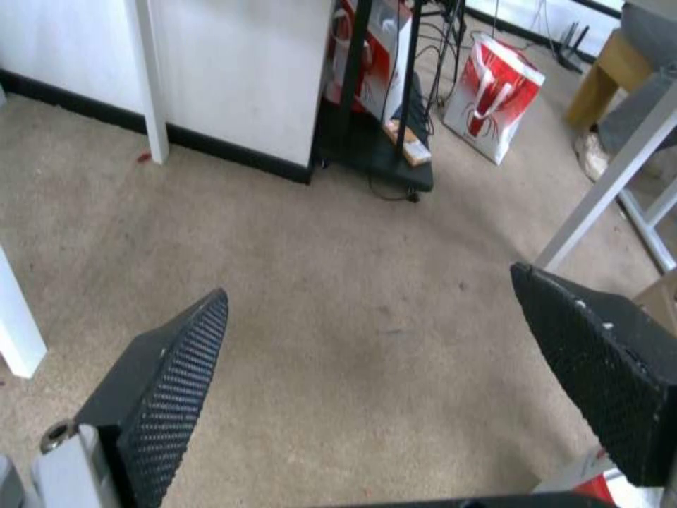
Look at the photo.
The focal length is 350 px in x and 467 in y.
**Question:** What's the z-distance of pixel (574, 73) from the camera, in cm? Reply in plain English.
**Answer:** The z-distance from the camera to pixel (574, 73) is 253.8 centimeters.

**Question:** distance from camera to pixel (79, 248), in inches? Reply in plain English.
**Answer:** The distance between the lens and pixel (79, 248) is 30.4 inches.

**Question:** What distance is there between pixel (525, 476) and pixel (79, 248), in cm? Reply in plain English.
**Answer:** As the crow flies, pixel (525, 476) to pixel (79, 248) is 107.2 centimeters.

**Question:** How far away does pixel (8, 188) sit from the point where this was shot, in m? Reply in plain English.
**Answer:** The distance from the camera to pixel (8, 188) is 0.809 meters.

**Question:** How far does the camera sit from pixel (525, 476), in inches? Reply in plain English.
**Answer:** The camera is separated from pixel (525, 476) by 29.5 inches.

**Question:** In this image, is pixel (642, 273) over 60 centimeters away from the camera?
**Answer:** Yes

